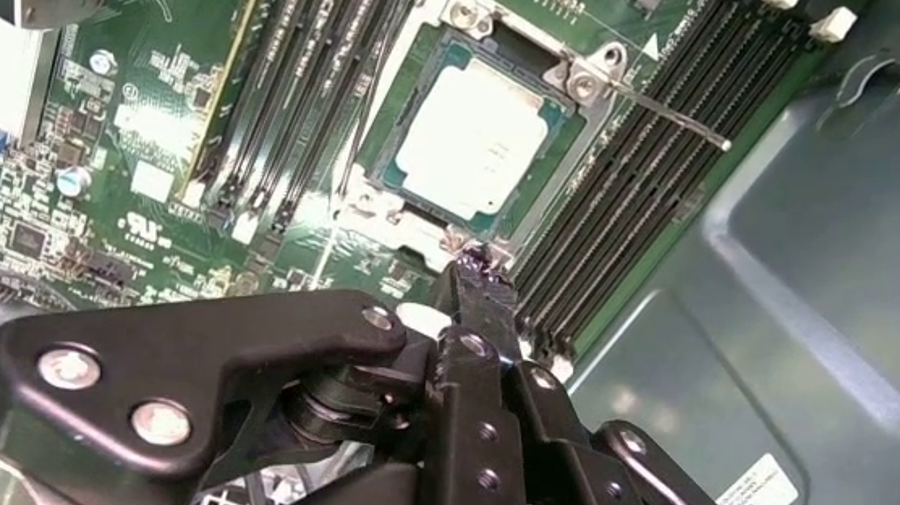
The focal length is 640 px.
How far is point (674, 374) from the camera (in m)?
0.222
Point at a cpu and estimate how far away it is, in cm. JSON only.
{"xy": [473, 135], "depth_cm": 21.9}
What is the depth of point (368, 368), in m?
0.109
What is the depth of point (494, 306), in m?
0.151
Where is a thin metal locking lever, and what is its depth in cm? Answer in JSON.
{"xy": [667, 115], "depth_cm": 22.1}
